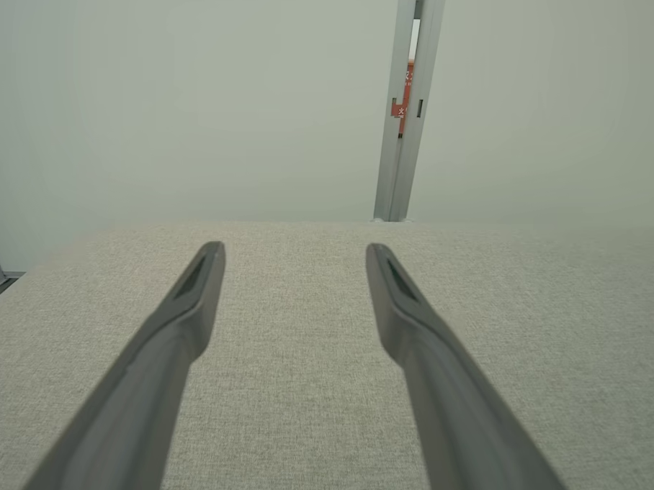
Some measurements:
The distance from the camera to the spot at pixel x=140, y=260 is 38 cm.
Taking depth into account, the spot at pixel x=207, y=398 and the spot at pixel x=169, y=48 are 65 cm apart.
The camera depth at the spot at pixel x=402, y=349 is 9 cm.
In camera coordinates, the spot at pixel x=516, y=233 has a depth of 50 cm.
